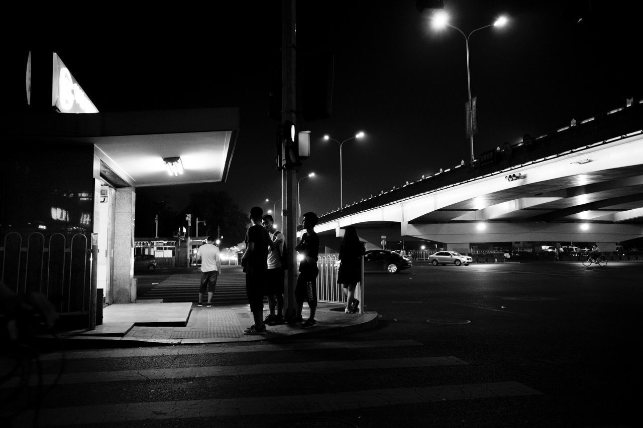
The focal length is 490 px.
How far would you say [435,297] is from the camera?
15.1m

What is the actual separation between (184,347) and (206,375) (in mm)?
1764

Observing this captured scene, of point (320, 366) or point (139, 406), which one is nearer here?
point (139, 406)

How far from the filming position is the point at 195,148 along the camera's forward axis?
34.6 ft

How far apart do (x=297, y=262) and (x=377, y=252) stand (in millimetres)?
23109

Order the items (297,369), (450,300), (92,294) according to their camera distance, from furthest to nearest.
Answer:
(450,300) > (92,294) > (297,369)

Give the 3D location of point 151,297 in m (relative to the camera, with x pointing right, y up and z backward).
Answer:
(-5.40, -2.65, -15.70)

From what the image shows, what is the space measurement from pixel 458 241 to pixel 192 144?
5764 cm

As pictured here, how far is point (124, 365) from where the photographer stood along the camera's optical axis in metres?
5.91

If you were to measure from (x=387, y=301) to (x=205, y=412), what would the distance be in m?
10.5

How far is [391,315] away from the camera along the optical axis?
10.9m

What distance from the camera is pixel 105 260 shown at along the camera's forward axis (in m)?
11.8

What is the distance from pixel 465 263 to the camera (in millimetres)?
46938

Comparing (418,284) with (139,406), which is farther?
(418,284)

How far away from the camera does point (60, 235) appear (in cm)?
827

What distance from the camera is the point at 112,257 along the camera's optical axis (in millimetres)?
12273

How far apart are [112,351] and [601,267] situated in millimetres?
38149

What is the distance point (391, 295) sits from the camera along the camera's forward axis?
1609 centimetres

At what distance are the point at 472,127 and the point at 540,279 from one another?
12150mm

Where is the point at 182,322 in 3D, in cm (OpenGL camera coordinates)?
(-255, -199, -905)

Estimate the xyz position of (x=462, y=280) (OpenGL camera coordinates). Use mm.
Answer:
(6633, -3145, -23266)

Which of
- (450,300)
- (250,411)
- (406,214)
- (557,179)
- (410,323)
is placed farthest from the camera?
(406,214)
